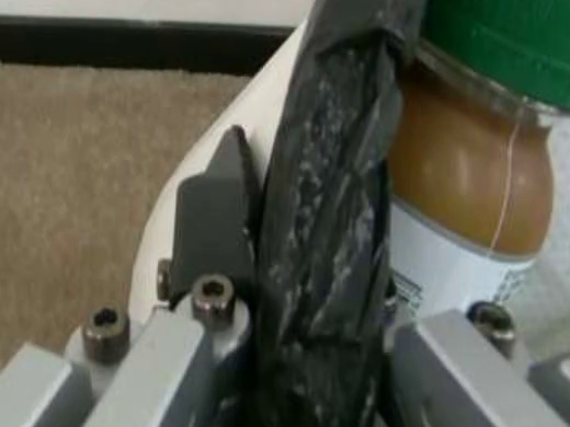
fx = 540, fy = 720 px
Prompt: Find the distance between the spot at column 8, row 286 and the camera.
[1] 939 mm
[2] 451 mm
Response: 2

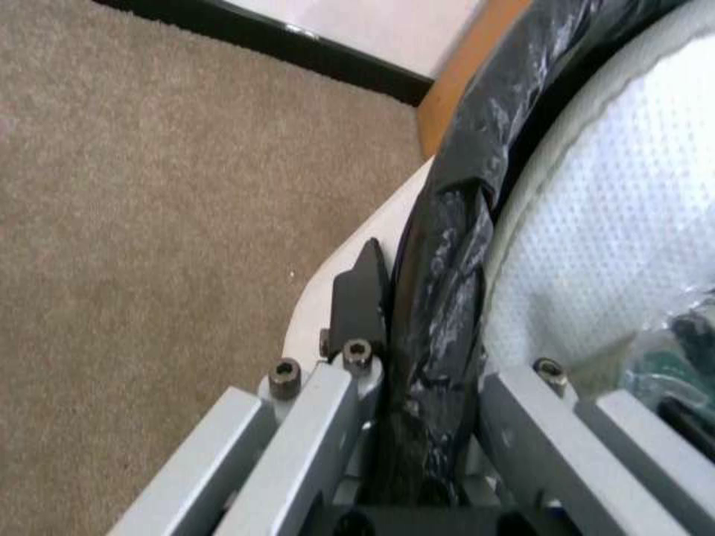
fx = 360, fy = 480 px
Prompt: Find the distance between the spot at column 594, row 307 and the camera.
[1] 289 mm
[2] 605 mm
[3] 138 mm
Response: 3

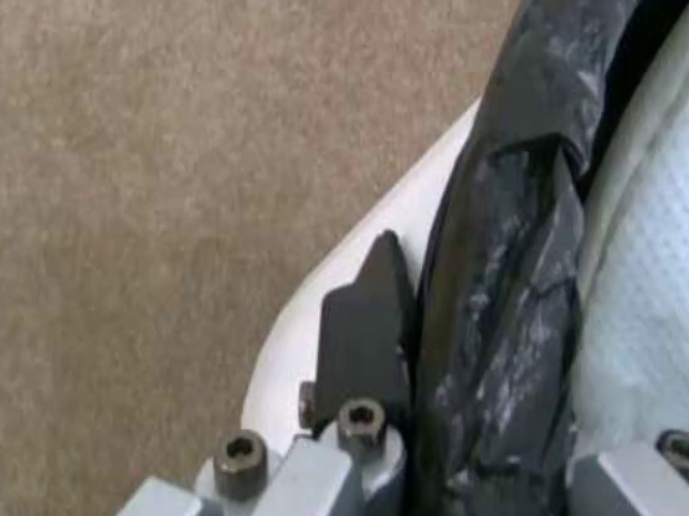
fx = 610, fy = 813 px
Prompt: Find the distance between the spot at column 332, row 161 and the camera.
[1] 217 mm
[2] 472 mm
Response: 2

